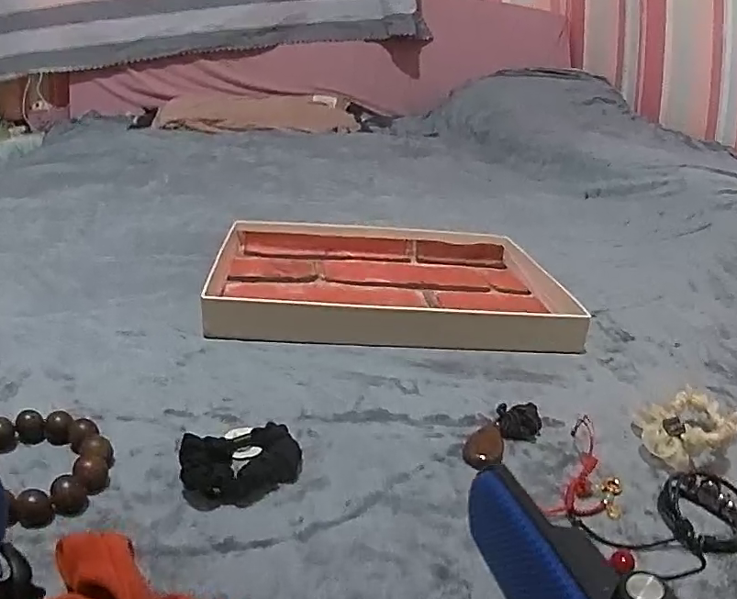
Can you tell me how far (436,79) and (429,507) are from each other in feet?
6.59

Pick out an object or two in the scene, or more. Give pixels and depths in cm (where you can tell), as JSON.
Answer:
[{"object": "wooden bead bracelet", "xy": [39, 466]}, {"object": "pink headboard", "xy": [326, 67], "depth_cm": 195.9}, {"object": "black scrunchie", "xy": [237, 463], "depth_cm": 29.7}, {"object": "cream jewelry tray", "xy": [388, 321], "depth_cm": 44.6}]

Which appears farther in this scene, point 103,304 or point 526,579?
point 103,304

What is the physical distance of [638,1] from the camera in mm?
1665

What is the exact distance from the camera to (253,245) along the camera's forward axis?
64.9cm

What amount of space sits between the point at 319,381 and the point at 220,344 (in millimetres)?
90

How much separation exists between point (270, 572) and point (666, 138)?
1.59 meters

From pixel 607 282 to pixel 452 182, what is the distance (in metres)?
0.53

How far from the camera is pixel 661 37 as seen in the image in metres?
1.59

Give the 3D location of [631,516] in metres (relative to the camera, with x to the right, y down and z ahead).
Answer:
(0.163, 0.124, 0.294)

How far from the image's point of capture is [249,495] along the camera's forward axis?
281 millimetres

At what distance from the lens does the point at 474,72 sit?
6.780 ft

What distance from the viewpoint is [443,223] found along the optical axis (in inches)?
32.70

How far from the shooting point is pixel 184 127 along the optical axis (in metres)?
1.62

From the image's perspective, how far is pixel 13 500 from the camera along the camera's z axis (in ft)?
0.75

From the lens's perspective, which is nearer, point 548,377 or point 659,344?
point 548,377

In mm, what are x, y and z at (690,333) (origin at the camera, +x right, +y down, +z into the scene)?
(346, 34, 529)

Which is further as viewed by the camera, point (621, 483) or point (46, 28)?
point (46, 28)
